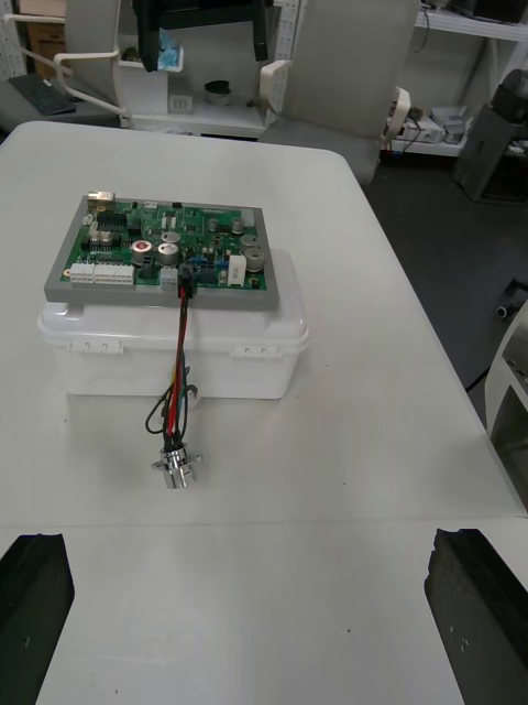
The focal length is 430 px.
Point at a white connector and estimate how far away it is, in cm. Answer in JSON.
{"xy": [101, 272], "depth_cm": 36.0}
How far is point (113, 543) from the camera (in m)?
0.359
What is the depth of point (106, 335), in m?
0.386
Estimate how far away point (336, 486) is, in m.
0.426
